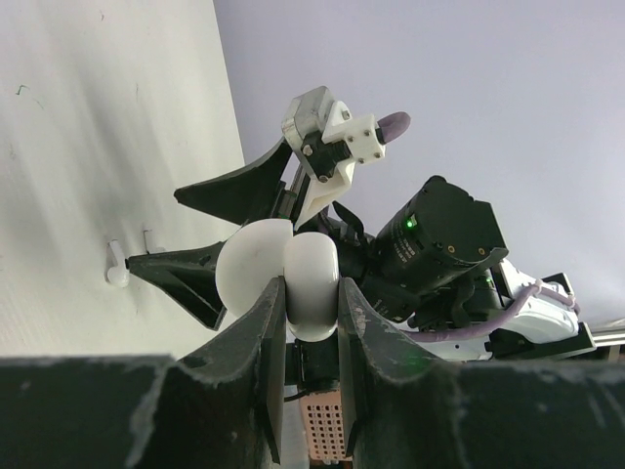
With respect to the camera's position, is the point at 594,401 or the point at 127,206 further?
the point at 127,206

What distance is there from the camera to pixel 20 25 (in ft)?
0.676

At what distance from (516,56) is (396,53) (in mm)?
223

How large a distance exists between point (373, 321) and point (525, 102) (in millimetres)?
795

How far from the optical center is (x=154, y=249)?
1.051 ft

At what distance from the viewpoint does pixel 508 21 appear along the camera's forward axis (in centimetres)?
68.4

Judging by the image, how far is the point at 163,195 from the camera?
0.356 metres

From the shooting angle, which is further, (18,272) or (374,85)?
(374,85)

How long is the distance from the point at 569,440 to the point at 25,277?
0.752 feet

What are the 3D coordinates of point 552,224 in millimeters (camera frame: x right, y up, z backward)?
(509, 21, -822)

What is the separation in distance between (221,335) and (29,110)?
0.198m

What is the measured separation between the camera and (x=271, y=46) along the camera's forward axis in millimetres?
707

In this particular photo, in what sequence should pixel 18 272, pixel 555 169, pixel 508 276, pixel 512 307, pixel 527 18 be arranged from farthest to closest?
pixel 555 169, pixel 527 18, pixel 508 276, pixel 512 307, pixel 18 272

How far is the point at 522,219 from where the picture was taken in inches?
32.28

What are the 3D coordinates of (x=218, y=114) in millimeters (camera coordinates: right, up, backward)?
(-153, 182, -580)

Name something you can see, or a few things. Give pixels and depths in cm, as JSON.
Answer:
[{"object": "open white charging case", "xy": [314, 266], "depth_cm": 13.4}]

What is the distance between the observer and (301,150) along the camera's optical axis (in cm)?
21.2

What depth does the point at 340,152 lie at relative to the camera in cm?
20.5
